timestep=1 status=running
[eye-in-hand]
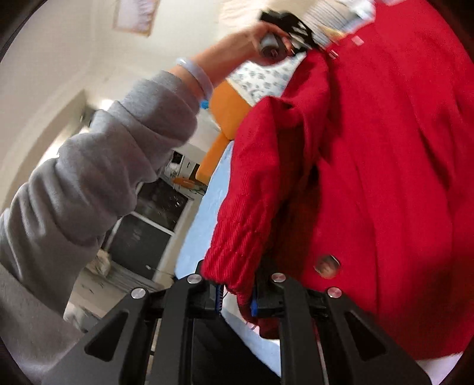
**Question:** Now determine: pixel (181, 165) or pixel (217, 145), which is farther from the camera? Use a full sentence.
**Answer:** When pixel (181, 165) and pixel (217, 145) are compared by camera distance, the farther is pixel (181, 165).

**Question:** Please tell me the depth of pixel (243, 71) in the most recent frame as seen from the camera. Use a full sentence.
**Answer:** The z-distance from the camera to pixel (243, 71) in the most recent frame is 0.76 m.

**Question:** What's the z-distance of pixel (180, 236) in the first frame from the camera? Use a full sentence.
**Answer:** Pixel (180, 236) in the first frame is at a depth of 2.81 m.

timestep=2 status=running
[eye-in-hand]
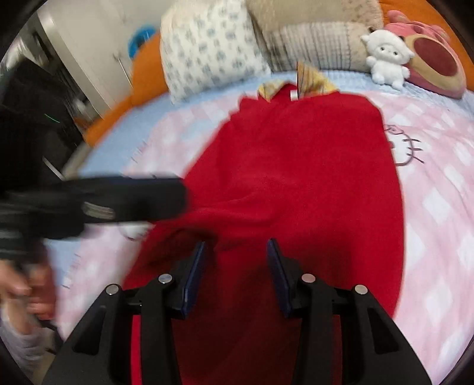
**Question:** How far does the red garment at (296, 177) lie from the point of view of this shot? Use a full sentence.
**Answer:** Along the camera's viewing axis, the red garment at (296, 177) is 0.16 m out.

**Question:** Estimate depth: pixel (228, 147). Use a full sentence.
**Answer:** The distance from the camera to pixel (228, 147) comes out to 0.23 m.

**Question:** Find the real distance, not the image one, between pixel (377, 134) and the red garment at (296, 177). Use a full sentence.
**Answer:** Between pixel (377, 134) and the red garment at (296, 177), the distance is 0.12 m.

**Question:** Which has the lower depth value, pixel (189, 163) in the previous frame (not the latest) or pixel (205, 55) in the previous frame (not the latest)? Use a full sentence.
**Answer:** Comparing pixel (189, 163) in the previous frame (not the latest) with pixel (205, 55) in the previous frame (not the latest), the nearer to the camera is pixel (205, 55) in the previous frame (not the latest).

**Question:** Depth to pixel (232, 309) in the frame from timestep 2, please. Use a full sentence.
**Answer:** The range from the camera to pixel (232, 309) in the frame from timestep 2 is 0.11 m.

